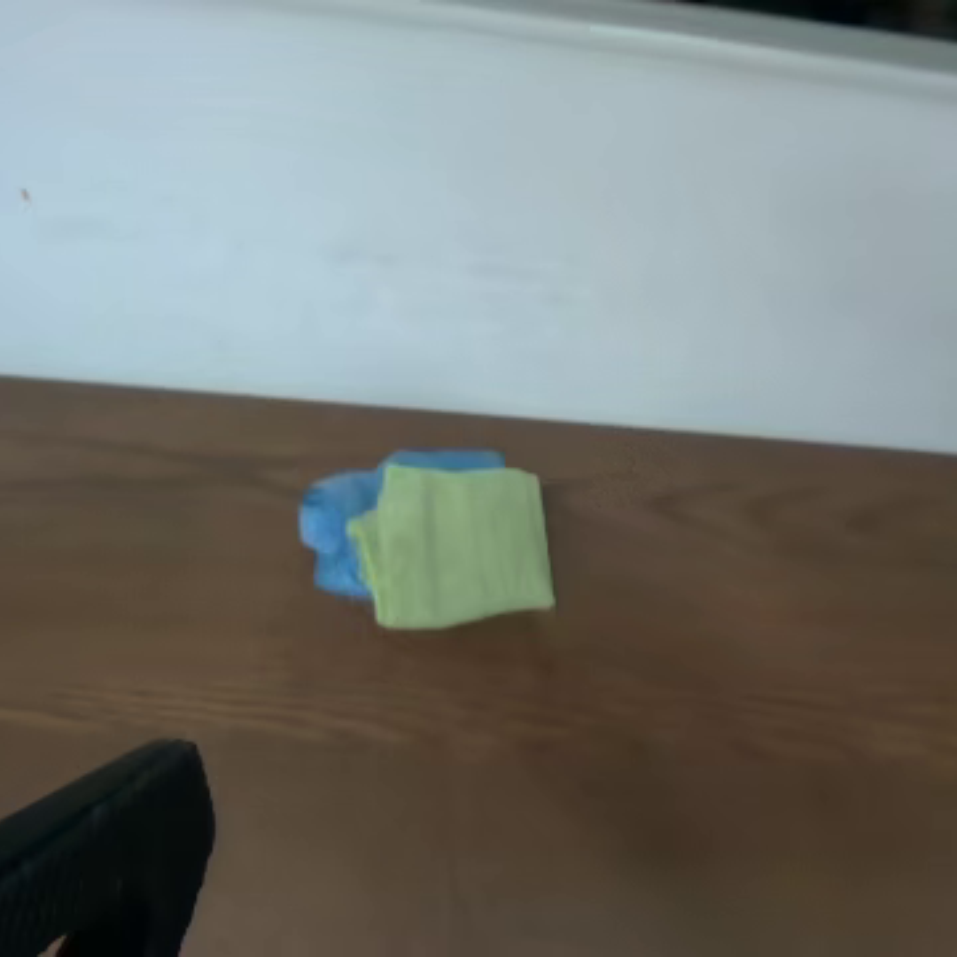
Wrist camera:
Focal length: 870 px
Q1. Is the green cloth at <450, 540> narrower than a width of 30cm?
A1. yes

Q2. Tell me the move, in the camera's own directions (left/right, up/down, forward/back), that brings the green cloth at <450, 540> to where the blue cloth at <338, 501> is. (Unit: centimetres) Count right and down and forward as positive.
A2. (-10.2, -3.2, 3.5)

